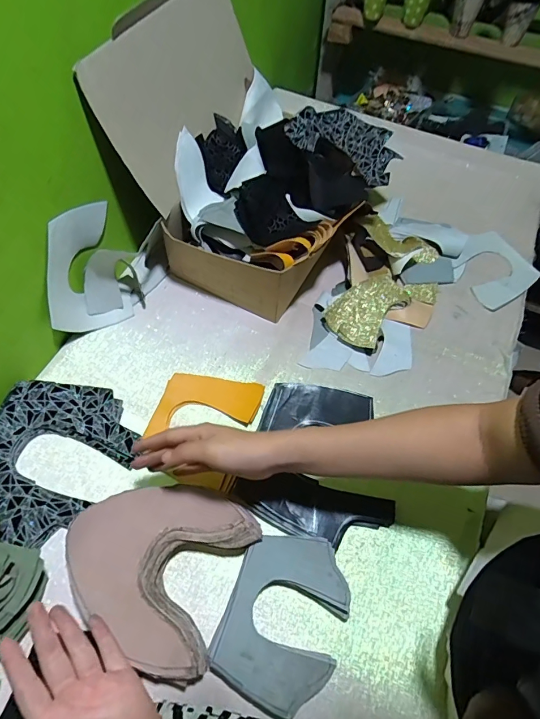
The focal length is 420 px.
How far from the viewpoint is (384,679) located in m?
0.429

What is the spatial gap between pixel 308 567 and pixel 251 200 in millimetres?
460

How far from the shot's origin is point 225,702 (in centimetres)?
41.2

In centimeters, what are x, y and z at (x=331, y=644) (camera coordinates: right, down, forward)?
(6.4, 29.8, 44.2)

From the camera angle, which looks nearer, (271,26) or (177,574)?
(177,574)

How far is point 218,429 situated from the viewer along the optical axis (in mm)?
421

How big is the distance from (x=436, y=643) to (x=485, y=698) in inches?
5.42

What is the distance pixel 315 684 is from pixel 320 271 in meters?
0.538

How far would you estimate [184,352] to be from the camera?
1.995 feet

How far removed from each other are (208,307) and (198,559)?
1.144 feet

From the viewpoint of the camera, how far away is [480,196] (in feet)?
2.719

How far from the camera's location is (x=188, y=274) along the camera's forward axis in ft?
2.097

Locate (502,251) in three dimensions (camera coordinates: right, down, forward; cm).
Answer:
(38.6, -18.0, 70.1)

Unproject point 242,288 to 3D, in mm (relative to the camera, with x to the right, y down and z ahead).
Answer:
(-39, -101, 602)

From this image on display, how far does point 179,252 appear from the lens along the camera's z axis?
587mm

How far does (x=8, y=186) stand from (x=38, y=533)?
14.71 inches

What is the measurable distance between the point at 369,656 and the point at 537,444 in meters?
0.297

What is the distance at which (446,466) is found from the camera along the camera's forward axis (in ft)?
1.227

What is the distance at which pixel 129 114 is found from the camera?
1.768 ft

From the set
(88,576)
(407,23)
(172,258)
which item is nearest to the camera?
(88,576)

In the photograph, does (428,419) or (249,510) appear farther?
(249,510)

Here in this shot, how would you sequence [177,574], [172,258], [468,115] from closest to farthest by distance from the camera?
[177,574] → [172,258] → [468,115]

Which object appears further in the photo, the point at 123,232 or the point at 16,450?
the point at 123,232
